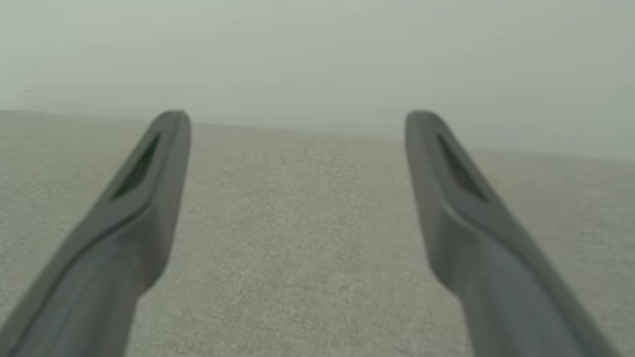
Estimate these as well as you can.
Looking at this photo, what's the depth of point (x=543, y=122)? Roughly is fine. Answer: 24 inches
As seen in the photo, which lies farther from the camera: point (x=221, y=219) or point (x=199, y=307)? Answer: point (x=221, y=219)
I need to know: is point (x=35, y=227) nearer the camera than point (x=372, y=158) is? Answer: yes
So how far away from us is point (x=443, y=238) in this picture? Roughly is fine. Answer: 3 inches
